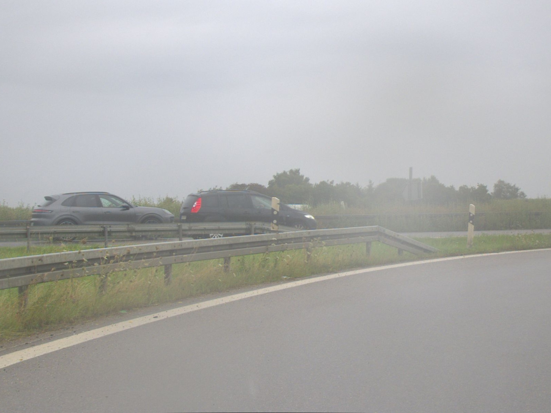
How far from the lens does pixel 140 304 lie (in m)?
13.9

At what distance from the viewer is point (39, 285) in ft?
39.8

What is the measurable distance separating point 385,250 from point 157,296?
13086 mm

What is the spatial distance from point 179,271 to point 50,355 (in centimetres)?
624

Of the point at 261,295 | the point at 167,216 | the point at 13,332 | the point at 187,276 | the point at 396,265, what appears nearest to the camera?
the point at 13,332

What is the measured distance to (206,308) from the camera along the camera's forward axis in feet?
47.0

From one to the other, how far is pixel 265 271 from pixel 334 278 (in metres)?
1.13

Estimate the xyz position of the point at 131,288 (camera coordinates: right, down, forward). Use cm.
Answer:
(-181, 103, 1481)

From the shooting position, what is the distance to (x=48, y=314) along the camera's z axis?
482 inches

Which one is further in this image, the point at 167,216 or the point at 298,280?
the point at 167,216

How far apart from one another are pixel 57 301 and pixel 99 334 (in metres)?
0.80

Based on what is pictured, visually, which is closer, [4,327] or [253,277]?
[4,327]

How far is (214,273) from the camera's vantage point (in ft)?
57.8

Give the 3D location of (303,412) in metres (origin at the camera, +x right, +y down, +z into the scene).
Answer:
(0.19, 1.39, 8.05)

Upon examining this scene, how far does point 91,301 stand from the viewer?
13151 mm

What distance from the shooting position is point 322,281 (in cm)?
1869

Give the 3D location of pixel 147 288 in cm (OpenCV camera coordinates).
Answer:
(-167, 107, 1539)

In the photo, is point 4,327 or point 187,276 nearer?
point 4,327

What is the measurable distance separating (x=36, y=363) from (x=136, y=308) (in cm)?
412

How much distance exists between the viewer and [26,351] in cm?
1041

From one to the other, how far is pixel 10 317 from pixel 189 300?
373 centimetres

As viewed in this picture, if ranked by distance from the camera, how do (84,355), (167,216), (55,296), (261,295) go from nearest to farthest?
(84,355) → (55,296) → (261,295) → (167,216)

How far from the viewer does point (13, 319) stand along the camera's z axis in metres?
11.4
